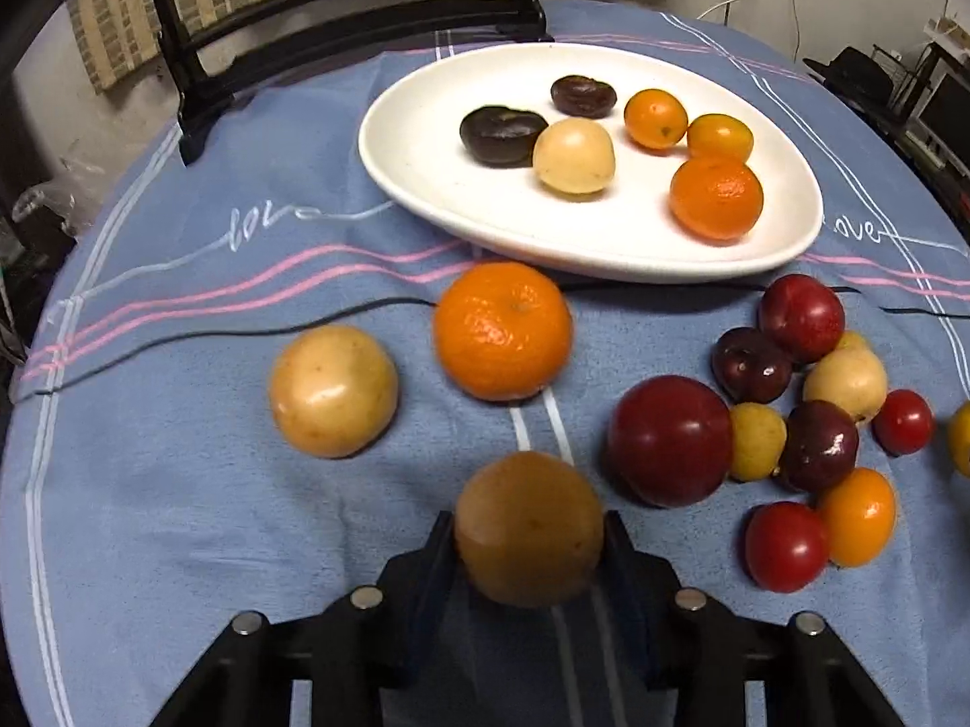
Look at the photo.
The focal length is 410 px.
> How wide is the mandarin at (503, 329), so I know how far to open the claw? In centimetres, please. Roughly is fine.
The mandarin at (503, 329): about 4 cm.
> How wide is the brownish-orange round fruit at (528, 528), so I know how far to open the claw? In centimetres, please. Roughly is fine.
The brownish-orange round fruit at (528, 528): about 4 cm.
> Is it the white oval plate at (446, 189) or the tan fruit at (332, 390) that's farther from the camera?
The white oval plate sits farther back.
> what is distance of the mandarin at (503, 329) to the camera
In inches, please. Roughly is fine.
It's roughly 5 in from the lens.
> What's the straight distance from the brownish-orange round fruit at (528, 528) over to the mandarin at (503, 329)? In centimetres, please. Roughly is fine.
Straight line: 6 cm.
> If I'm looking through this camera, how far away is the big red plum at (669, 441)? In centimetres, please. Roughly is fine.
Approximately 11 cm.
